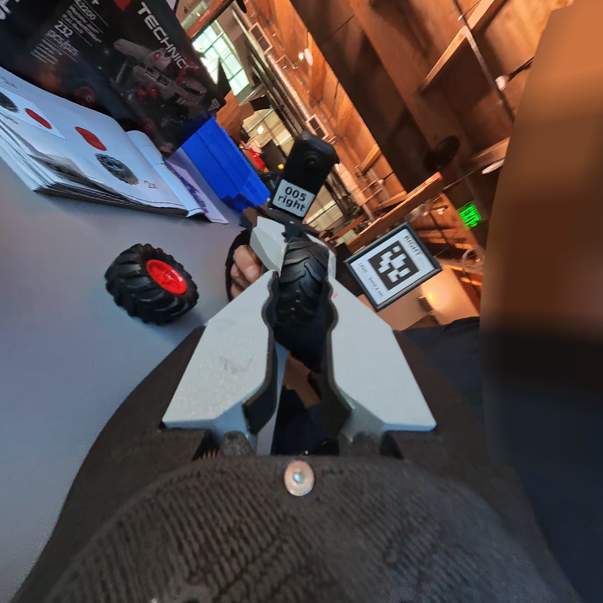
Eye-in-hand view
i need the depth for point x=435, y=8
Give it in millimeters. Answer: Roughly 2938 millimeters from the viewpoint.
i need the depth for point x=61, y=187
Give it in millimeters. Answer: Roughly 168 millimeters from the viewpoint.
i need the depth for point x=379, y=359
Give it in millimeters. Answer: Roughly 81 millimeters from the viewpoint.
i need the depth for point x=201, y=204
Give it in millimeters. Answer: Roughly 451 millimeters from the viewpoint.
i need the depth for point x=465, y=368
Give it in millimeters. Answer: Roughly 299 millimeters from the viewpoint.
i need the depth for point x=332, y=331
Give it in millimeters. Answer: Roughly 95 millimeters from the viewpoint.
